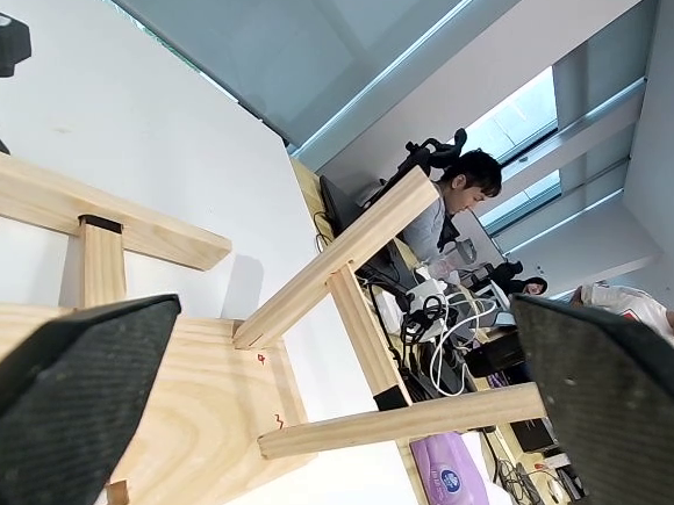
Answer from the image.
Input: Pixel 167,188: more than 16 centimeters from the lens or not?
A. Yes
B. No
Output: A.
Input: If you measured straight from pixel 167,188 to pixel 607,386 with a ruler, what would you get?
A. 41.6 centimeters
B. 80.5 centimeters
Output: A.
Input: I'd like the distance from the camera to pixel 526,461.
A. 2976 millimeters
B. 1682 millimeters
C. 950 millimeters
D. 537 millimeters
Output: C.
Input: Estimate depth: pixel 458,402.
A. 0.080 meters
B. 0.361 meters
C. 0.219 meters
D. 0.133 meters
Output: C.
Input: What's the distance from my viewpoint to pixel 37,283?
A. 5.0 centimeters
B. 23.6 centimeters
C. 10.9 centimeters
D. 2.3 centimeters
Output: B.
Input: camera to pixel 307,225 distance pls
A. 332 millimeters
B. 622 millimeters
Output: B.
